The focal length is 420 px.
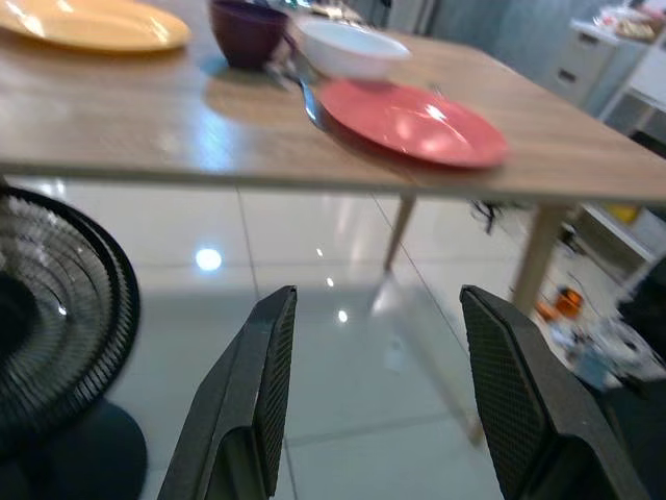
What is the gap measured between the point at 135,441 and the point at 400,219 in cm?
78.5

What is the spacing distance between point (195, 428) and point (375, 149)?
363 millimetres

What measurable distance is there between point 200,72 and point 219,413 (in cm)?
46.3

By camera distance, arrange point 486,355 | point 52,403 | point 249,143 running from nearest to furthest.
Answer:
1. point 486,355
2. point 249,143
3. point 52,403

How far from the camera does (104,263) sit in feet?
1.616

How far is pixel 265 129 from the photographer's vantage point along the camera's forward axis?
15.25 inches

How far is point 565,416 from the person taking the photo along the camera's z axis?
6.5 centimetres

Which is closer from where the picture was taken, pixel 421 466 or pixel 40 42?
pixel 40 42

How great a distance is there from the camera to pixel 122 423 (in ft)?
2.518

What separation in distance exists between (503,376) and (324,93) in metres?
0.403

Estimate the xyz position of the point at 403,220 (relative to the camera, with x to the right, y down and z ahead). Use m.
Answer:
(0.188, -0.067, 1.139)

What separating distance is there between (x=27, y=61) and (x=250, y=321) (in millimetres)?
422

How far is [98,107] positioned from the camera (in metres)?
0.347

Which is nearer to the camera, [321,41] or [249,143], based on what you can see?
[249,143]

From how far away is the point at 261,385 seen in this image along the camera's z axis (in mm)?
72

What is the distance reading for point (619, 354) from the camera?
119.7cm

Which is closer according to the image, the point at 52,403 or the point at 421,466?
the point at 52,403

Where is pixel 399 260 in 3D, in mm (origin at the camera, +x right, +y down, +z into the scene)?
(207, 50, 1331)

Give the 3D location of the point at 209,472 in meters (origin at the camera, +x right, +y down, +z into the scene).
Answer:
(-0.018, 0.032, 0.059)

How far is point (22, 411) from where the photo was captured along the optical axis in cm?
44.6

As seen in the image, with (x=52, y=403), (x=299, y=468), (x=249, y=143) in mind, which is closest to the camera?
(x=249, y=143)

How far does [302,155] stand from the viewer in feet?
1.198

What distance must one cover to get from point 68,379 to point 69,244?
156 mm
